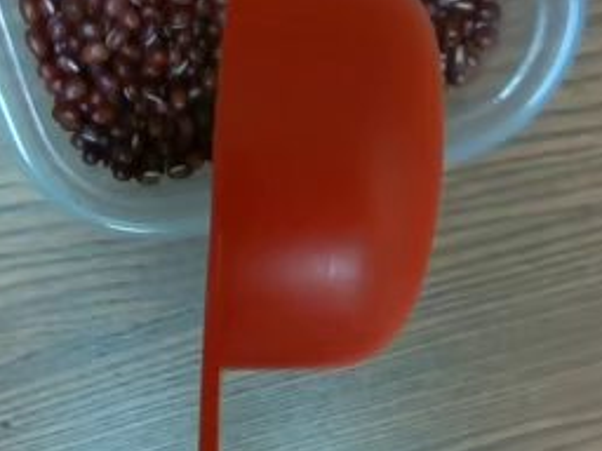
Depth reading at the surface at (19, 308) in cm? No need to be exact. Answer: About 29cm.
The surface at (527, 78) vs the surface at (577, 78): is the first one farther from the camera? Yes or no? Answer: No.
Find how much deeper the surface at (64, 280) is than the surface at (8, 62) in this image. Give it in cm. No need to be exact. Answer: About 9cm.
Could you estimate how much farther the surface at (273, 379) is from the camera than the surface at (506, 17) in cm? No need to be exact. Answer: About 8cm.
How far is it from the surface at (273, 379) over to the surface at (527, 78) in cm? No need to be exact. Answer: About 16cm.
